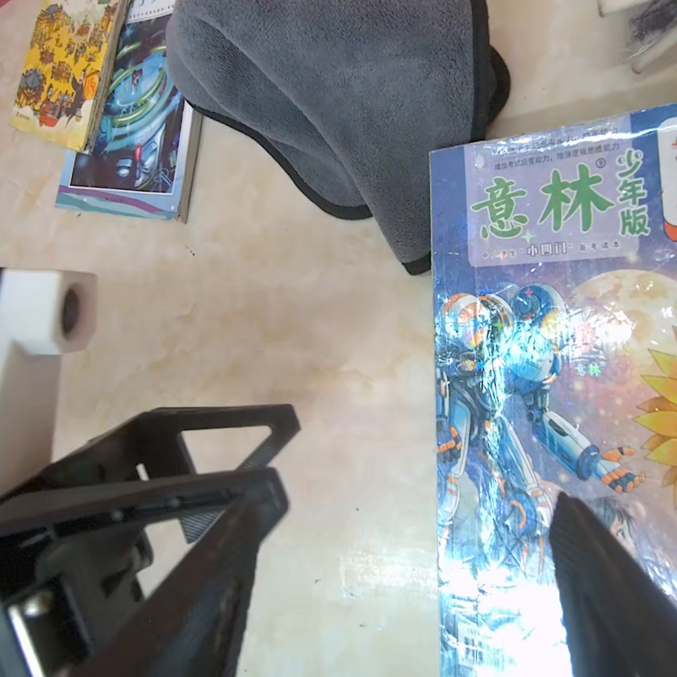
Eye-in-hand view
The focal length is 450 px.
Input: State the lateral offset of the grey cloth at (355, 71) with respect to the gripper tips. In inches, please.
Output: 1.0 in left.
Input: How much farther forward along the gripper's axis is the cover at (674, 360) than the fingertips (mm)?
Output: Around 98 mm.
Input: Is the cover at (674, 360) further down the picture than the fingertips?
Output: No.
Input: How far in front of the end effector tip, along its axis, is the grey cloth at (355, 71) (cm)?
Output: Around 20.3 cm.
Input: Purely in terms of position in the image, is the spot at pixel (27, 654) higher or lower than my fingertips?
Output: Lower.
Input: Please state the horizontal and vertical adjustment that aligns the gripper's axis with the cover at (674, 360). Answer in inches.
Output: 4.7 in right and 1.2 in down.
